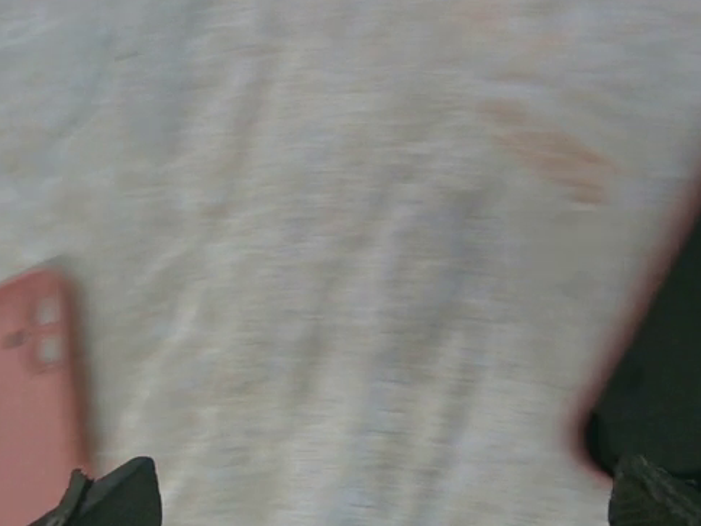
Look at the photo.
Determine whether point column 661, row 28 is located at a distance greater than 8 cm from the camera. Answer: yep
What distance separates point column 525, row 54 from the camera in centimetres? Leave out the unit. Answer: 21.9
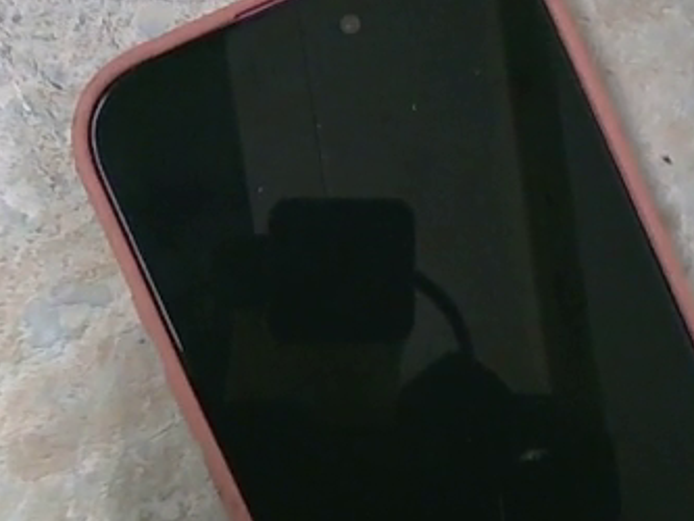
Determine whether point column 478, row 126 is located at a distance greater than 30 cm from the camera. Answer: nope
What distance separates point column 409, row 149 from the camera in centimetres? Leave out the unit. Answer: 11.8
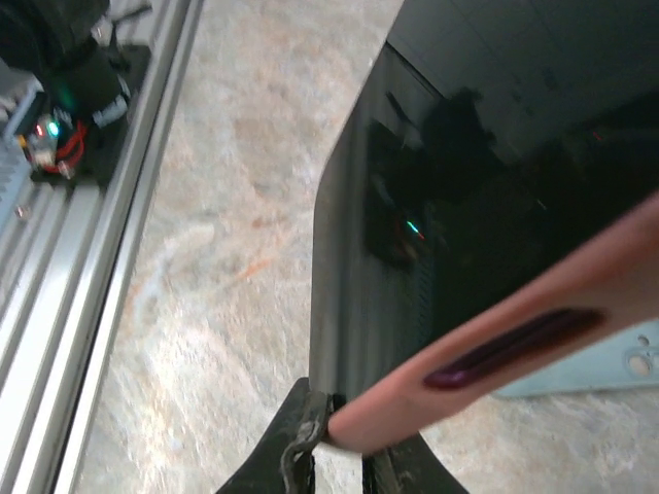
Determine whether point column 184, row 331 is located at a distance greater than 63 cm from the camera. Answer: nope
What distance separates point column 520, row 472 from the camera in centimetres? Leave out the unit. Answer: 25.1
